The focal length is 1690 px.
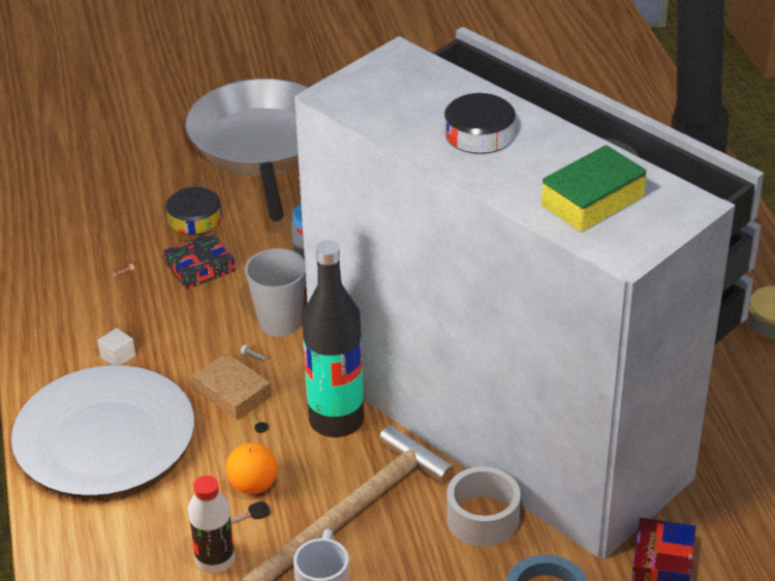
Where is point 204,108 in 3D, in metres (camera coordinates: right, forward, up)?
(-0.305, 2.829, 0.303)

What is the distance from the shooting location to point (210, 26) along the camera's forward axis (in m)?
3.083

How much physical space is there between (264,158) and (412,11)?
1.703 ft

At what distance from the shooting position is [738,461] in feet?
7.345

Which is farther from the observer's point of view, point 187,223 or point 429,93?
point 187,223

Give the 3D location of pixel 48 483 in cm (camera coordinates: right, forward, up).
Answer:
(-43.9, 219.7, -25.1)

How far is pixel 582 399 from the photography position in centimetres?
198.0

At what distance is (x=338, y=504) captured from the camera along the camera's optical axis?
2.162 m

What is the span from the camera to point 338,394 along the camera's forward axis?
2.233 metres

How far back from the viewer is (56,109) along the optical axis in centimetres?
288.8

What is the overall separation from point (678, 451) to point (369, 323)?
0.433 metres

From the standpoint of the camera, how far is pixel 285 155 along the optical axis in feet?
9.088

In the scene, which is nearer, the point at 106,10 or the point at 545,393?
the point at 545,393

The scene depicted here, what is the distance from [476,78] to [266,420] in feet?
1.818

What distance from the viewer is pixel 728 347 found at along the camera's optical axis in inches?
94.79

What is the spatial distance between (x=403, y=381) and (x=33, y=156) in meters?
0.882

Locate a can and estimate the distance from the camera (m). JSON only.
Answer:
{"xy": [480, 123], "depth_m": 1.992}

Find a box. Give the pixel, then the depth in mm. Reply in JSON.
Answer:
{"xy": [232, 385], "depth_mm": 2324}

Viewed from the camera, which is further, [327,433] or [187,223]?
[187,223]
